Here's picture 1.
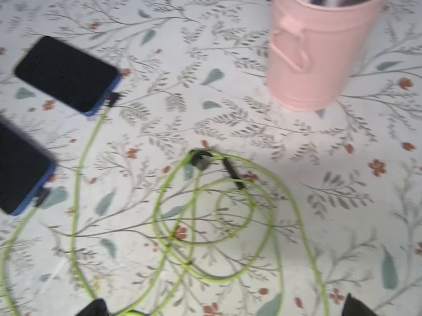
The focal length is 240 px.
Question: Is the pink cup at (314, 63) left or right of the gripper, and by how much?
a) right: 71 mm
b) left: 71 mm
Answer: a)

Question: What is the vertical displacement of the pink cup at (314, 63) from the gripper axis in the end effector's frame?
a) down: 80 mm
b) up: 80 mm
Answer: b)

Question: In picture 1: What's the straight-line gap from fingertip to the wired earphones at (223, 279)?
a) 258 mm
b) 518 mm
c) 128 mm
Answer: c)

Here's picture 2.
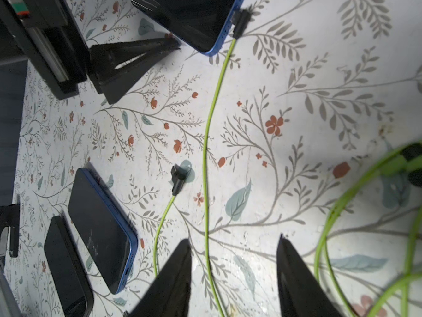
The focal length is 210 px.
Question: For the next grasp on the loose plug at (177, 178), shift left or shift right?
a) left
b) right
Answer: a)

